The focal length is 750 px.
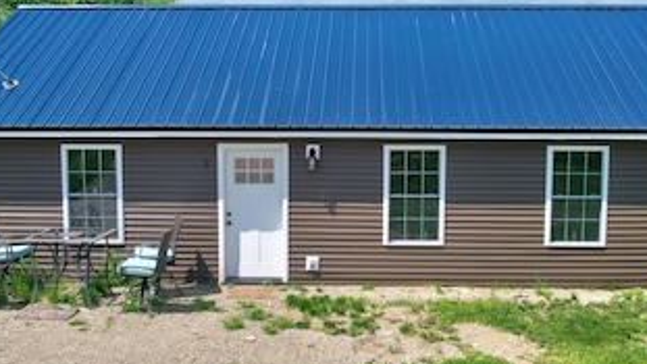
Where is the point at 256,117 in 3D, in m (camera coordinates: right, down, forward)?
(-0.96, -0.94, 10.79)

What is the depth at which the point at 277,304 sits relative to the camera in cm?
1027

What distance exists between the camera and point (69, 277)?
11275 millimetres

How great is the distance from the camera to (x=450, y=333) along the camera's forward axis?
9090mm

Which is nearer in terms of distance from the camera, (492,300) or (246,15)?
(492,300)

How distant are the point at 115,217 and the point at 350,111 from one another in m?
3.82

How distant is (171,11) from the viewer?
13.5 metres

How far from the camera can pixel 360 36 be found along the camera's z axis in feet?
41.7

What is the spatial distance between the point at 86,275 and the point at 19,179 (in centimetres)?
191

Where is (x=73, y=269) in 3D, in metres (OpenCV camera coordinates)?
(-3.71, 1.29, 11.29)

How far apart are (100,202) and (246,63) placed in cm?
314

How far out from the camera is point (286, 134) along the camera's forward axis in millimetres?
10658

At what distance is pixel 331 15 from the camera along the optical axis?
13.3 meters

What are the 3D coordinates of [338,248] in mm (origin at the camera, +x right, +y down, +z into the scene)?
(222, 978, 11162)

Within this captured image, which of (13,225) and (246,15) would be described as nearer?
(13,225)

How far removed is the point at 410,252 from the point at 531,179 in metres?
2.07

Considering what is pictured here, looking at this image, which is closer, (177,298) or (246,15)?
(177,298)

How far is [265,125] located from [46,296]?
3.83m

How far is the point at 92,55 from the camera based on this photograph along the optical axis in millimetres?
12328

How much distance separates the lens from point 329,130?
34.9 ft

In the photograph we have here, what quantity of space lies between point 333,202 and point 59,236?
3.91 meters
